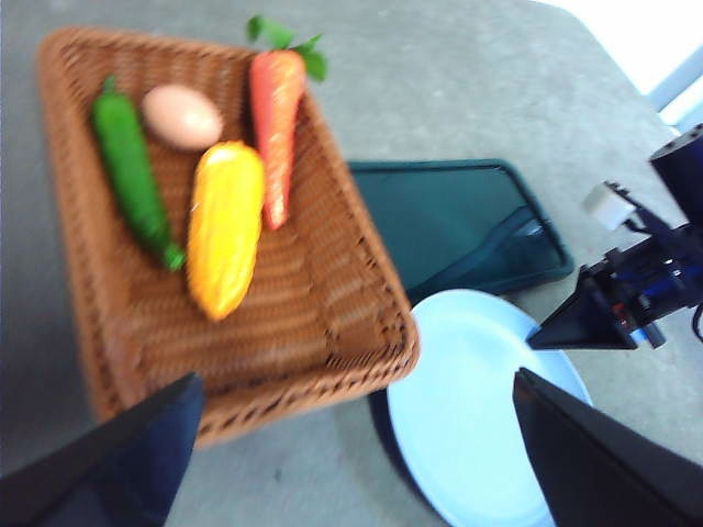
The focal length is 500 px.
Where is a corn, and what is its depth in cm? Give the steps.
Location: (224, 228)
Endpoints: (189, 227), (260, 234)
Size in pixels = √((260 - 189)² + (234 - 227)²) = 71 px
Actual size ≈ 4.7 cm
Depth = focal length × actual size / size in pixels = 500 × 4.7 / 71 = 33.1 cm
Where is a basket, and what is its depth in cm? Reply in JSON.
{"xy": [341, 329], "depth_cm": 36.5}
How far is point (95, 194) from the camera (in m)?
0.31
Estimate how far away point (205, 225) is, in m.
0.33
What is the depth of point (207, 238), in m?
0.32
